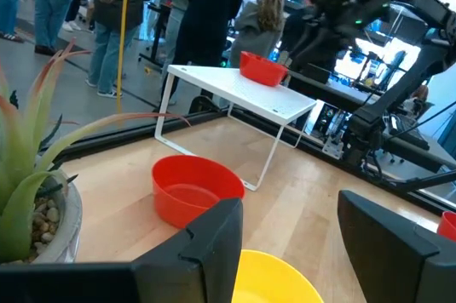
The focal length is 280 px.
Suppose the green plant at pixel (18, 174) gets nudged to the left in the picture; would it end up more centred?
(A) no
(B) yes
(A)
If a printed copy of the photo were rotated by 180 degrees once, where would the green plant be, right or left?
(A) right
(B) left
(A)
